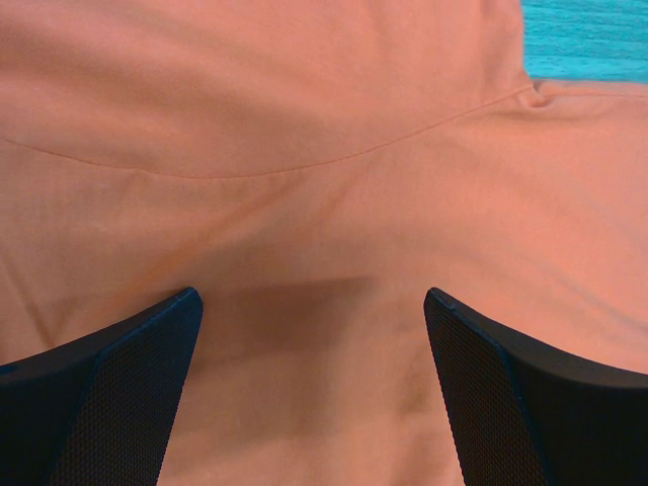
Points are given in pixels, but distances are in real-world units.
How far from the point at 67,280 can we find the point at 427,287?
147 millimetres

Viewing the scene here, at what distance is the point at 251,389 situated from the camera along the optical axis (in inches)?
6.52

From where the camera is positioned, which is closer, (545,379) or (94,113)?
(545,379)

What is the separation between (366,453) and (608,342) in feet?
0.51

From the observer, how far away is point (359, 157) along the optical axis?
16.7cm

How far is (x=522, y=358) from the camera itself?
0.266ft

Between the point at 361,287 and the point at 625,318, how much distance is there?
169 millimetres

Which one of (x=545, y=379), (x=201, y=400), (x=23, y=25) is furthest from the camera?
(x=201, y=400)

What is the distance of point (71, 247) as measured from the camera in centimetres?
13.9

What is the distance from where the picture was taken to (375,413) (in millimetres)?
185

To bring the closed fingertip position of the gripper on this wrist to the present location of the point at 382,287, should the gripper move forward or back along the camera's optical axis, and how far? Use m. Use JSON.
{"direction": "forward", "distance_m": 0.029}

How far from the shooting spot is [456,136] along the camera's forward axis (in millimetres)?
179

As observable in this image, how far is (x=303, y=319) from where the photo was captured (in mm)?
168

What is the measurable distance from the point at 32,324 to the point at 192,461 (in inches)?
3.20

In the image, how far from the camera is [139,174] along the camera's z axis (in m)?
0.14

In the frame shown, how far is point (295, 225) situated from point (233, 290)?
0.118 feet

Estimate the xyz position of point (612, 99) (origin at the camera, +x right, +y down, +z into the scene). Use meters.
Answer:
(0.149, -0.077, 0.204)

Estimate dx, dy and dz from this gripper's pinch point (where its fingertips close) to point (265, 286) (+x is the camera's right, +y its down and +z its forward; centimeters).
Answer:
(-1.8, -0.3, 1.2)

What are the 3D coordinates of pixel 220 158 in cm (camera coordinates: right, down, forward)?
(-4.0, -3.4, 15.0)

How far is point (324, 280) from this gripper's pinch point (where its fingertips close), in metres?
0.02

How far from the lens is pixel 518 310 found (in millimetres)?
204

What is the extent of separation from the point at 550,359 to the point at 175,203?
0.421ft

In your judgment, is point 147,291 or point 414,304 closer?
point 147,291

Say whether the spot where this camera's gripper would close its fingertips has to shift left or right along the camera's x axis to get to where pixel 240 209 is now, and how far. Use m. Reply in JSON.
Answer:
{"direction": "left", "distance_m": 0.027}

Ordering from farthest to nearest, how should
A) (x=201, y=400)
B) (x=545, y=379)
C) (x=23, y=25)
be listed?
(x=201, y=400)
(x=23, y=25)
(x=545, y=379)

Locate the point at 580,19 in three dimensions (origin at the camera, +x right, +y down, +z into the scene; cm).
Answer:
(12.4, -11.1, 19.2)
